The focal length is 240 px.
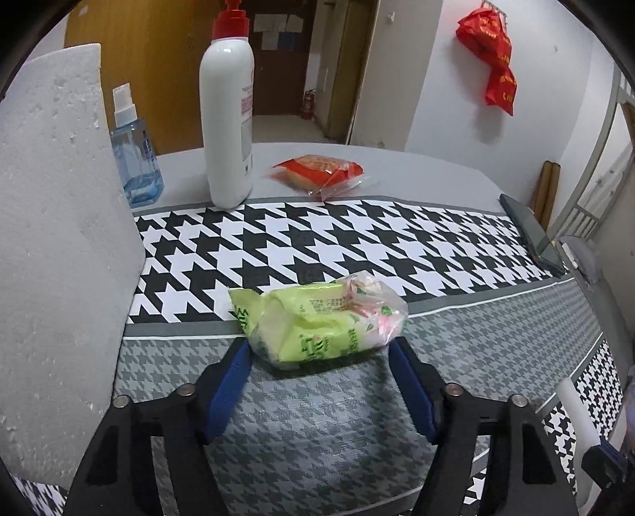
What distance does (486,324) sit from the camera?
0.463ft

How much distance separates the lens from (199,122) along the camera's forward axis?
156.1 cm

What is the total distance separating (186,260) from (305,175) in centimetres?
12.9

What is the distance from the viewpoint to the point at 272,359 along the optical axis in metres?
0.096

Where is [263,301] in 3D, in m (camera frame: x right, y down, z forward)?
(-0.024, 0.011, 0.103)

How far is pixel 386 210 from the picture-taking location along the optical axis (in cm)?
20.9

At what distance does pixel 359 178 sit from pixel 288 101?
360.4 centimetres

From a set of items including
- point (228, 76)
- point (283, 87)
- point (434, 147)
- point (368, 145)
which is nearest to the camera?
point (228, 76)

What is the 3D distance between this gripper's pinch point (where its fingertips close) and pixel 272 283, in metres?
0.043

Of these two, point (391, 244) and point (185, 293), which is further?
point (391, 244)

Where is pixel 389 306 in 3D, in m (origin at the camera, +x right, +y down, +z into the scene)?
(0.033, 0.014, 0.111)

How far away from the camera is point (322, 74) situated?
7.671ft

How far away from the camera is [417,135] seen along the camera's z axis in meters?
1.023

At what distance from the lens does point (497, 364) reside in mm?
121

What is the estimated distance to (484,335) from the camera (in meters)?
0.135

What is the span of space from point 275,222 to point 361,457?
16.2 centimetres

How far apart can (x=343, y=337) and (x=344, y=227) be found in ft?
0.347

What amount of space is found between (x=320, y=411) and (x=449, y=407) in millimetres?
58

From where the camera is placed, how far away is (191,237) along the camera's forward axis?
15.9 cm

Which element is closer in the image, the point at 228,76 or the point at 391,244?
the point at 228,76

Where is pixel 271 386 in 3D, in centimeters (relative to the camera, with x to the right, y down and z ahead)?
(-2.2, 5.1, 10.4)

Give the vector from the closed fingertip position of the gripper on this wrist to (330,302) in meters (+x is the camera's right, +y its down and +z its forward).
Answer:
(0.005, -0.023, -0.024)

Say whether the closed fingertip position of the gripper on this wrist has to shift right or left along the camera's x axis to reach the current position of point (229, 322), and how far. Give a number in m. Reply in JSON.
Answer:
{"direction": "left", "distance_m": 0.048}

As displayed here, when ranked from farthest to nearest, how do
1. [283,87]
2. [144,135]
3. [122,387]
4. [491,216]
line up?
[283,87]
[491,216]
[144,135]
[122,387]

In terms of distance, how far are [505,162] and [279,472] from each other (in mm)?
1868

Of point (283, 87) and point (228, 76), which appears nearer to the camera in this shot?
point (228, 76)

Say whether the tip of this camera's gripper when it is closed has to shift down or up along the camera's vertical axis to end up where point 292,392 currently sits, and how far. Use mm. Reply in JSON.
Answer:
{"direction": "down", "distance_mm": 19}
